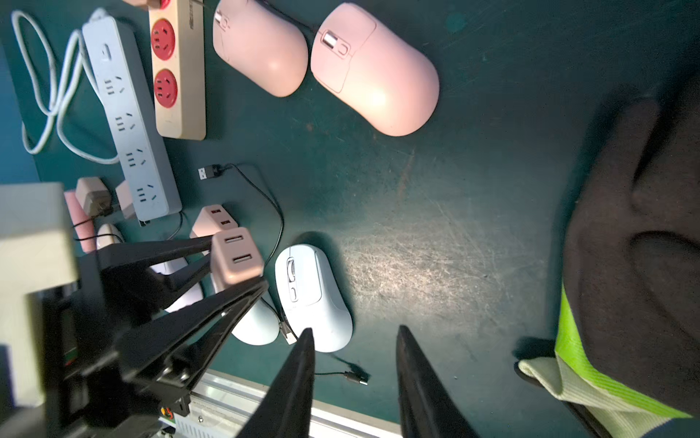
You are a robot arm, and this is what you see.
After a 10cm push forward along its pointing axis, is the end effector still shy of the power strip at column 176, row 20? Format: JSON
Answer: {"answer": true}
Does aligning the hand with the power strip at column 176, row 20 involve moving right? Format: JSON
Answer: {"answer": false}
